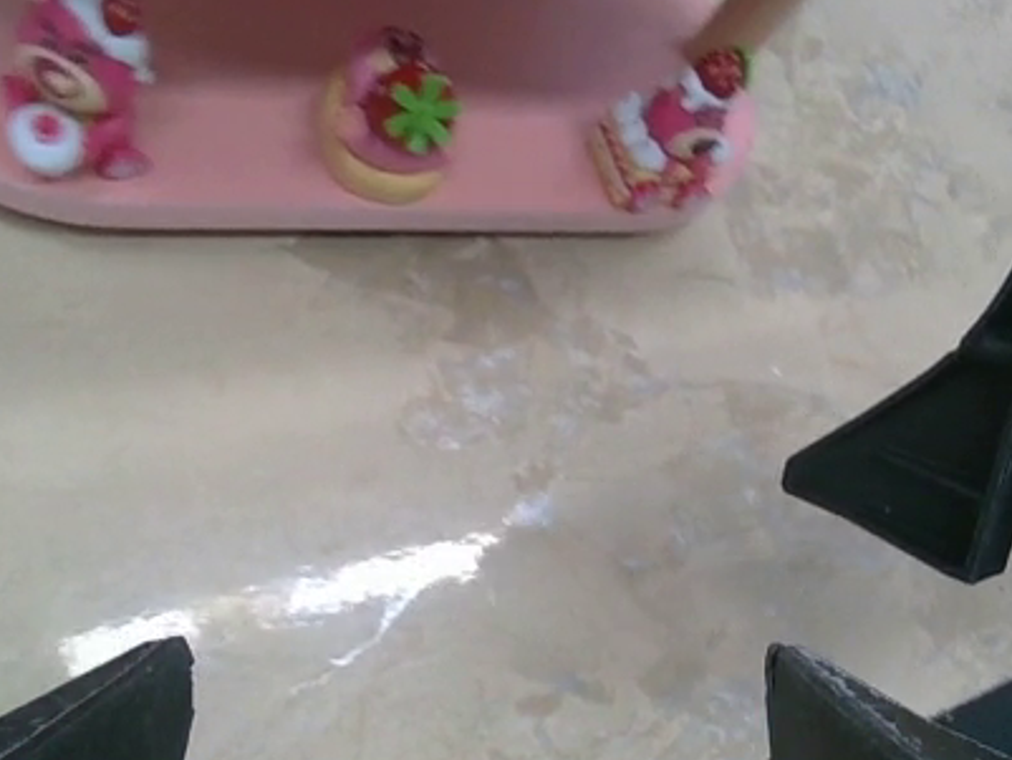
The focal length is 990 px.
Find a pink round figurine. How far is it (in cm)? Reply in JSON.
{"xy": [84, 59], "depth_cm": 29.6}
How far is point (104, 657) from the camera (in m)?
0.317
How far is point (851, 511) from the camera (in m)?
0.308
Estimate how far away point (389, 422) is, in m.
0.386
